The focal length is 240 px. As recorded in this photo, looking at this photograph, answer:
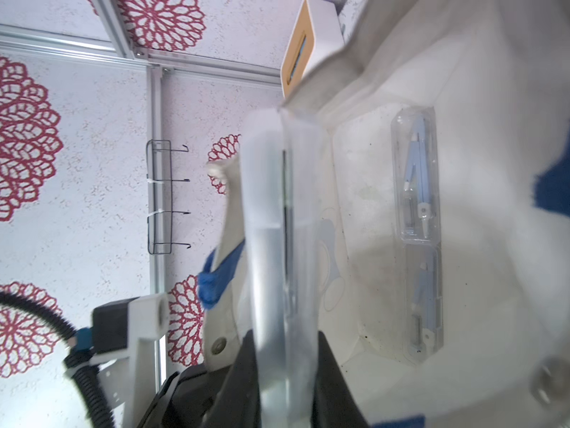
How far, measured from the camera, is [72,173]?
0.533 m

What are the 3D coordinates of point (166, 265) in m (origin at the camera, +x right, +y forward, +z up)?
(-0.286, 0.579, -0.114)

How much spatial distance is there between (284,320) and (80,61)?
75.4cm

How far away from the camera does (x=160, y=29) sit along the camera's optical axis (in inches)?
20.35

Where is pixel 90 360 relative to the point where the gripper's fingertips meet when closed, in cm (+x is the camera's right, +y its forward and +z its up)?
(-14.1, 7.8, -4.8)

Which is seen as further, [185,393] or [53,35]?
[53,35]

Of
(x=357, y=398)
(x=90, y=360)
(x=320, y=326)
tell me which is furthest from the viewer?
(x=320, y=326)

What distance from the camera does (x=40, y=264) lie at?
1.672 ft

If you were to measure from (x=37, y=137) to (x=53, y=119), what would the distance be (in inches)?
1.87

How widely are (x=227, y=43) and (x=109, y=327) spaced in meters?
0.605

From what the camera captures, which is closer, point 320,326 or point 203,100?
point 320,326

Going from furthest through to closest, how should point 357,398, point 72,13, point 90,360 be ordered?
1. point 72,13
2. point 357,398
3. point 90,360

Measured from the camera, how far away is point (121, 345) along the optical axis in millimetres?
178

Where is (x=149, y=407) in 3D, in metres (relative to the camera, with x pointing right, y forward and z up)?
(-0.100, 0.177, -0.132)

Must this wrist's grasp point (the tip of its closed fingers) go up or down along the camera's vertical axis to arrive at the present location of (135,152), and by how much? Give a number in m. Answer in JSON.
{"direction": "up", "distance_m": 0.187}

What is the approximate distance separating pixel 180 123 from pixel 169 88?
3.35 inches

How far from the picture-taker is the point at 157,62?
57.3cm

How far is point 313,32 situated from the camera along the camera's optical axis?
43.6cm

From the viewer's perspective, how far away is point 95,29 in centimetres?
50.2

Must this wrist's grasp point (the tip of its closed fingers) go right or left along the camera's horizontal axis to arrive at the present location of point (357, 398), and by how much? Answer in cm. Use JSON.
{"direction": "right", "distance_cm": 6.2}

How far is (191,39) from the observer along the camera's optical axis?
21.66 inches

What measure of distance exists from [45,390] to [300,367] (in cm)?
72.2

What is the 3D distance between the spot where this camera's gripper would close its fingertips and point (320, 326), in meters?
0.161

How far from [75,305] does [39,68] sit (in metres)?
0.490

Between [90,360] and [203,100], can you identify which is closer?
[90,360]

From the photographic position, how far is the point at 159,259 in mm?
562

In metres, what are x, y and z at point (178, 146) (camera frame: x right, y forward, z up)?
(-0.269, 0.603, 0.158)
